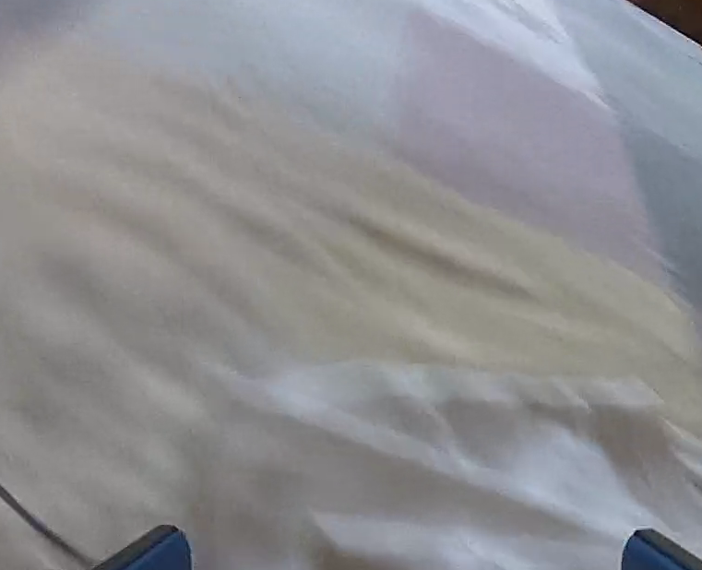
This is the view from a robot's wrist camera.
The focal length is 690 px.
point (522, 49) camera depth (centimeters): 54.3
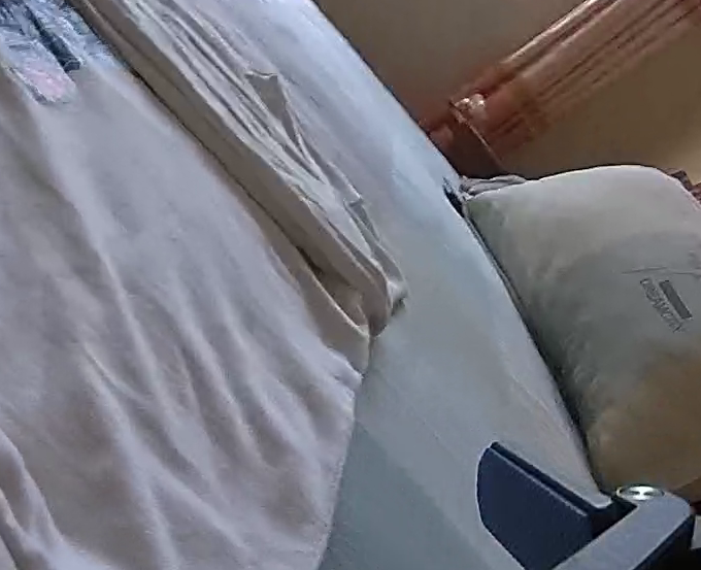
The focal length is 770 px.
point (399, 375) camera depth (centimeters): 41.1
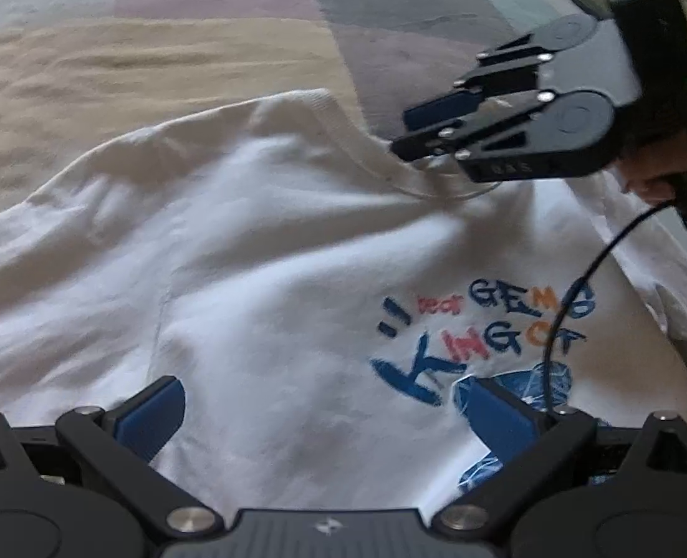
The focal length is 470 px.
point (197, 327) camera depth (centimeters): 20.9
